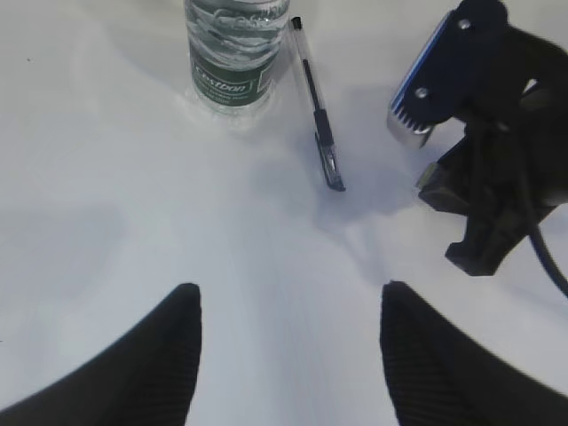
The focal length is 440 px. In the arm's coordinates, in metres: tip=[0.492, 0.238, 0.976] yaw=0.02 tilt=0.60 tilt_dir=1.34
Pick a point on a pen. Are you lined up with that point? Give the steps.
Pen: at (324, 137)
Going straight down, the gripper lands at: (241, 299)
Gap right in the picture ≈ 0.062 m
Gap up in the picture ≈ 0.126 m
Picture right, in the arm's axes = (cos(yaw), sin(yaw)) = (cos(0.02), sin(0.02)) = (1.000, 0.020)
Picture up, in the arm's axes = (-sin(yaw), cos(yaw)) = (-0.020, 1.000)
Move = gap right × picture right + gap up × picture up = 0.062 × (1.000, 0.020) + 0.126 × (-0.020, 1.000) = (0.059, 0.127) m
Target = tip + move = (0.492, 0.238) + (0.059, 0.127) = (0.551, 0.365) m
Length of the move = √(0.059² + 0.127²) = 0.140 m
Lined up (within 0.02 m)? 0.140 ≥ 0.02, so no
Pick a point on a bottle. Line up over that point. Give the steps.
Bottle: at (235, 35)
Going straight down, the gripper lands at: (241, 299)
Gap right in the picture ≈ -0.014 m
Gap up in the picture ≈ 0.144 m
Picture right, in the arm's axes = (cos(yaw), sin(yaw)) = (cos(0.02), sin(0.02)) = (1.000, 0.020)
Picture up, in the arm's axes = (-sin(yaw), cos(yaw)) = (-0.020, 1.000)
Move = gap right × picture right + gap up × picture up = -0.014 × (1.000, 0.020) + 0.144 × (-0.020, 1.000) = (-0.017, 0.144) m
Target = tip + move = (0.492, 0.238) + (-0.017, 0.144) = (0.475, 0.382) m
Length of the move = √((-0.017)² + 0.144²) = 0.145 m
Lined up before the move (within 0.02 m)? 0.145 ≥ 0.02, so no
